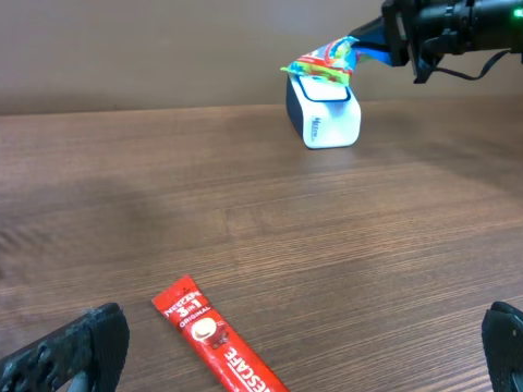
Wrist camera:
> How far forward, along the gripper's axis, is the red sachet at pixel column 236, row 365 from the tips of the jaws? A rough figure will do.
About 93 mm.
> In the image from the wrist camera, what shift lines the gripper up on the red sachet? A rough figure will do.
Left by 48 mm; down by 136 mm.
